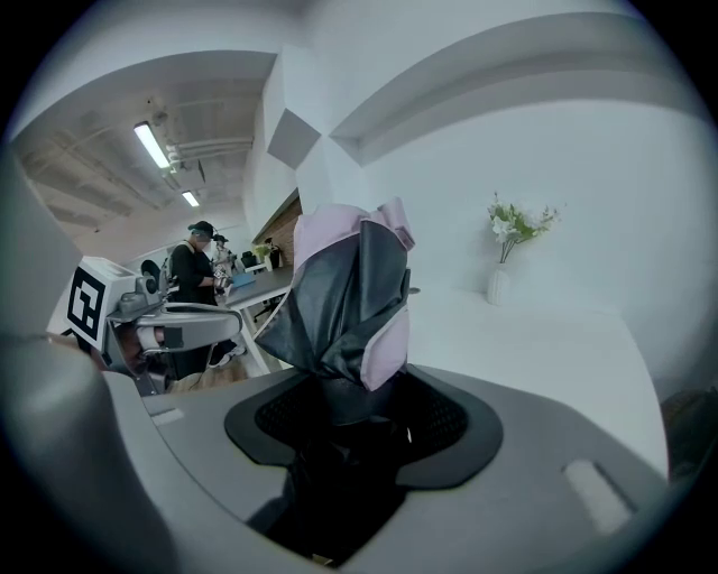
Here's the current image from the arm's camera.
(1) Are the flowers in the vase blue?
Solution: No, the flowers are white.
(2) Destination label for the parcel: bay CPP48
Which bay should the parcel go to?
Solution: Bay CPP48
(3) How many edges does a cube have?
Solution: A cube has twelve edges.
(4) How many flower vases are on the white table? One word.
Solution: One
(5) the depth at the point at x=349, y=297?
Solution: ~9.6 cm
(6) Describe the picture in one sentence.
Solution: A fisheye view shows a black and pink folded item held above a dark base, with a white table, a vase of flowers and people working in the background.
